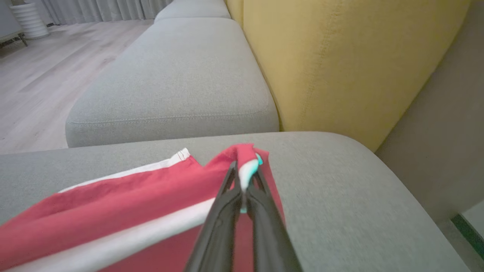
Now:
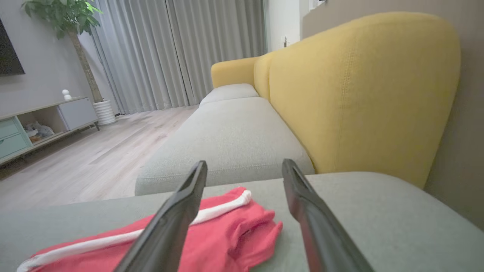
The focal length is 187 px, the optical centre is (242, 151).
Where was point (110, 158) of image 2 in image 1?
[45, 84]
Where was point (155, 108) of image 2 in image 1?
[99, 18]
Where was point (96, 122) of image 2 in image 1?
[22, 34]
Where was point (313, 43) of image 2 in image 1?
out of view
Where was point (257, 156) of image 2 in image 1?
[216, 104]
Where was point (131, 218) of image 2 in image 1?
[45, 186]
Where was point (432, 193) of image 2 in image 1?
[384, 152]
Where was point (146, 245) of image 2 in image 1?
on the gripper
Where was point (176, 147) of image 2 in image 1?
[115, 82]
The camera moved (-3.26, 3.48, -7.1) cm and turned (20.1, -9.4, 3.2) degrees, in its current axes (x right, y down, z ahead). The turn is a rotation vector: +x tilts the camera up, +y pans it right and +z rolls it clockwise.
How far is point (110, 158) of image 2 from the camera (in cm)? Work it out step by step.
Match in image 1: (45, 84)
Lens distortion: too large to triangulate
Depth by eye ~ 162.4 cm
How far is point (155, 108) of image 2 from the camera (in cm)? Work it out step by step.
Match in image 1: (99, 18)
Lens distortion: too large to triangulate
Depth by eye ~ 353.2 cm
